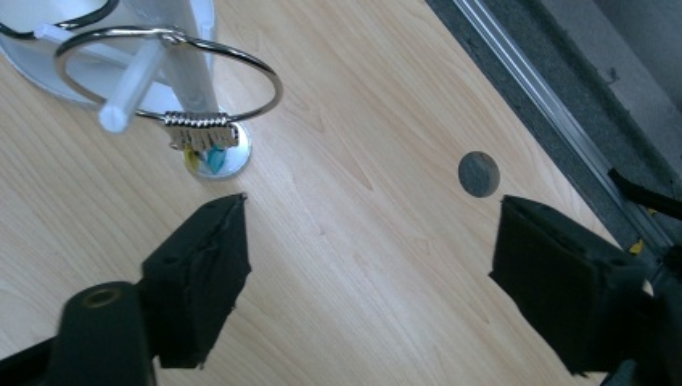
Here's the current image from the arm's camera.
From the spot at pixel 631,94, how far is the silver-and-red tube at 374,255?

This photo doesn't show any silver-and-red tube.

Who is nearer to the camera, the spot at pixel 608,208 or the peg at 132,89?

the peg at 132,89

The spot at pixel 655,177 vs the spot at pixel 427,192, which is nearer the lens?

the spot at pixel 427,192

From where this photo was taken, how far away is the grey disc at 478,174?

36.8cm

